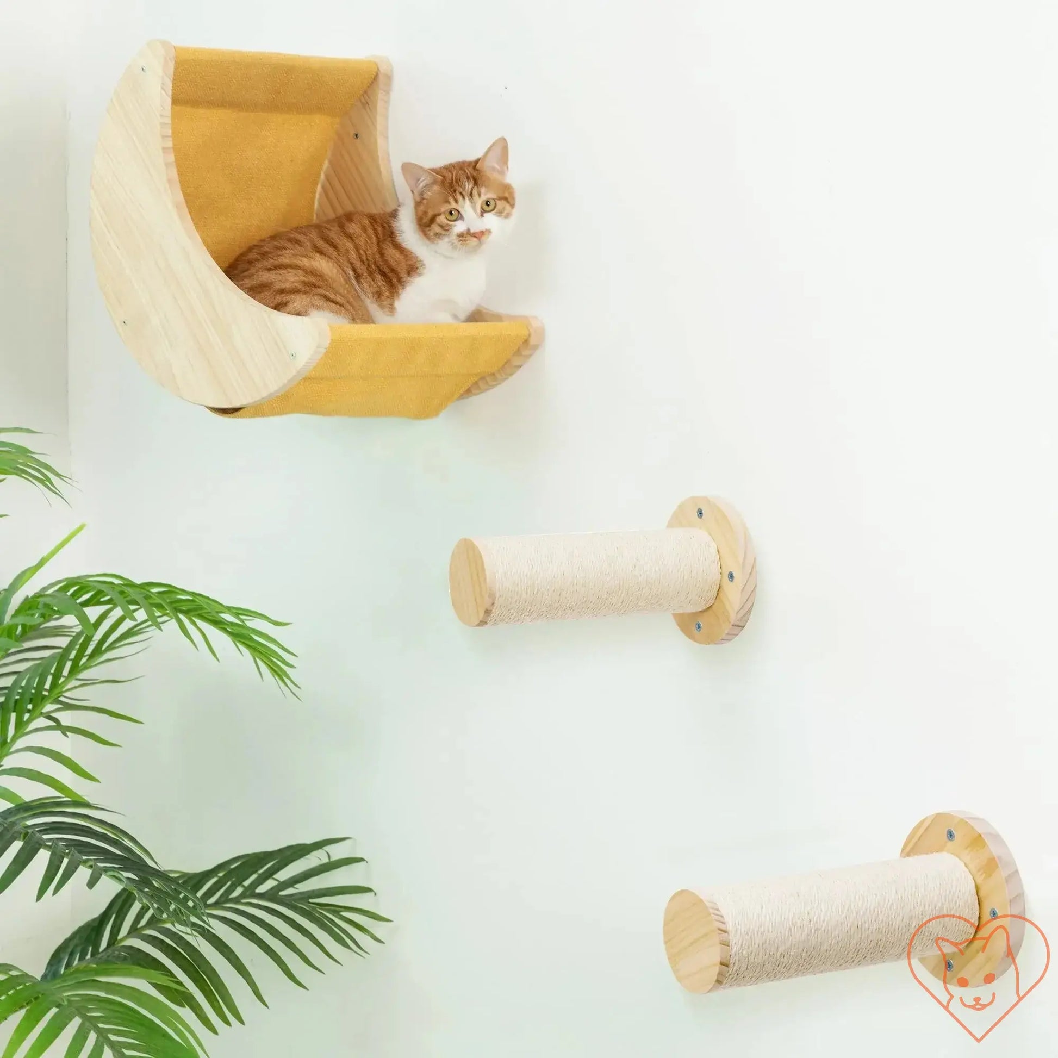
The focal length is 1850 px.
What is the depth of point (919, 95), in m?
1.47
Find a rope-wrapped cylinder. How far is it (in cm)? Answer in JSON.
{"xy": [842, 912], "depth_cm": 136.9}
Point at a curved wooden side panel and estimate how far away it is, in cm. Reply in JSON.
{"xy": [176, 262], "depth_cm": 169.5}
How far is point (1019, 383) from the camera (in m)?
1.42
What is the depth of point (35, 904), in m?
2.48
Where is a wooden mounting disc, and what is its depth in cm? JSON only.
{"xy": [987, 881], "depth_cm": 142.9}
